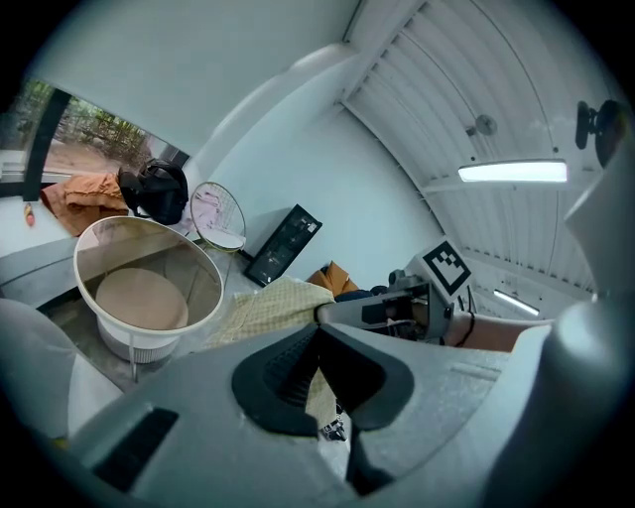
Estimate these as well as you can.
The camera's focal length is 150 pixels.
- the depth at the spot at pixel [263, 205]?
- 1.97 meters.
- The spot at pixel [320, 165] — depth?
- 2.01 meters.
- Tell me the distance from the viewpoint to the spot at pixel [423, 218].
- 2.56 meters.
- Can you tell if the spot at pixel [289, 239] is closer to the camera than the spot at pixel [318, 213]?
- Yes.
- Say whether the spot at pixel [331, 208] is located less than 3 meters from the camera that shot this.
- Yes.
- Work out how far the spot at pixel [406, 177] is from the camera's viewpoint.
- 2.31 meters.
